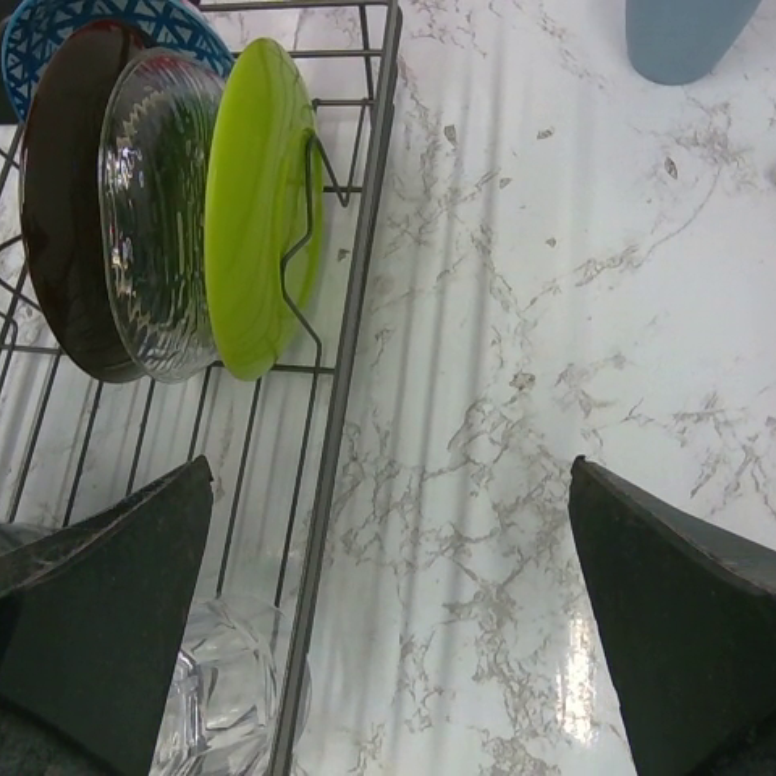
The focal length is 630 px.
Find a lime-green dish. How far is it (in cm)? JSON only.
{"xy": [264, 120], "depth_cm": 23.9}
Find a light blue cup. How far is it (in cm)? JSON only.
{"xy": [678, 39], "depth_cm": 33.5}
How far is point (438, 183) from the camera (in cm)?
37.3
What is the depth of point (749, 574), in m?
0.082
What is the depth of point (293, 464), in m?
0.335
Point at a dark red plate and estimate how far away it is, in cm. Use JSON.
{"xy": [67, 113], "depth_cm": 23.0}
